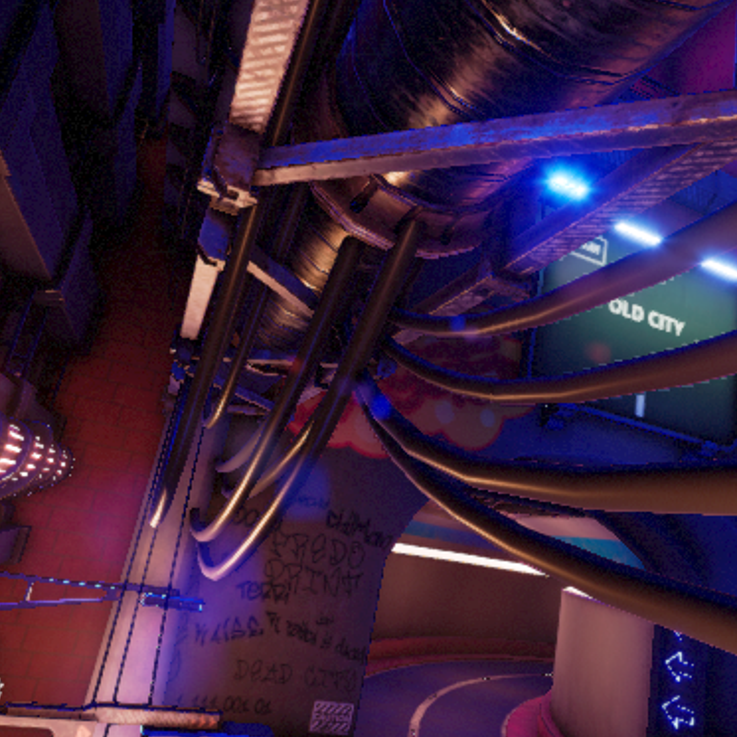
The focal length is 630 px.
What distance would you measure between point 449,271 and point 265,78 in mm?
14260

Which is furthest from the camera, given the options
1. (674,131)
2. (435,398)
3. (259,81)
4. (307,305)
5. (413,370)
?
(435,398)

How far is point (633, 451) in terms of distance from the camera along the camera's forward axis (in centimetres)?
1772

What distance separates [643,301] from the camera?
1799 cm

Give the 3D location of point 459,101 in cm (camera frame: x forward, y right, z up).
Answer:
(296, 44, 127)

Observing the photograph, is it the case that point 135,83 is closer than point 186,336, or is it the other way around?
point 186,336

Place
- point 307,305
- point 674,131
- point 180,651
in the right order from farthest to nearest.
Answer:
point 180,651 → point 307,305 → point 674,131

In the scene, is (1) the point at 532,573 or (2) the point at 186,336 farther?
(1) the point at 532,573

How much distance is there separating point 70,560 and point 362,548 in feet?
21.3

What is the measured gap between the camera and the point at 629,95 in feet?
75.0

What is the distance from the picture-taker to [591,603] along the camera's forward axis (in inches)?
1135

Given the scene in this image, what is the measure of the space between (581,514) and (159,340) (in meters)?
16.2

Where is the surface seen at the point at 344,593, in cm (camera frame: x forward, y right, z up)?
(1451, -47, -510)

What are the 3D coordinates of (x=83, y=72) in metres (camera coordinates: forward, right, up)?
(9.86, -4.21, 4.45)

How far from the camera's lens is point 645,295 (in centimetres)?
1806

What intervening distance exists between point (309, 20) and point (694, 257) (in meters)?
2.74

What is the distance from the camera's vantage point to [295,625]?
14.1 m

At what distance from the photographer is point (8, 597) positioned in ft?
47.1

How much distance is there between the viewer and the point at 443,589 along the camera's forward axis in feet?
183

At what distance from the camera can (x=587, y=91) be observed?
2.76 m

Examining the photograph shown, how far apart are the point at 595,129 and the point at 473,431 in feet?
46.4

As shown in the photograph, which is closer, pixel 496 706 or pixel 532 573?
pixel 496 706

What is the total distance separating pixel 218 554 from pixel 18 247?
24.8 feet
